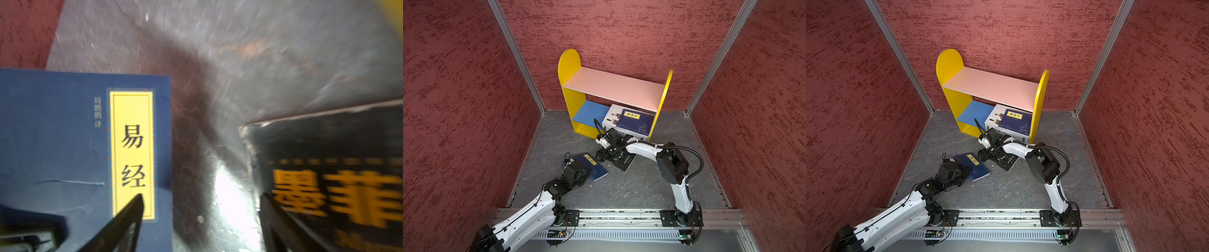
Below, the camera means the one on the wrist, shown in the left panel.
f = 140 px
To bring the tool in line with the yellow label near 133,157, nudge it left.
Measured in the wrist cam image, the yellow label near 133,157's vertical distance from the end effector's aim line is 0.019 metres up.
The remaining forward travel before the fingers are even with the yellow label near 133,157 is 0.022 metres.
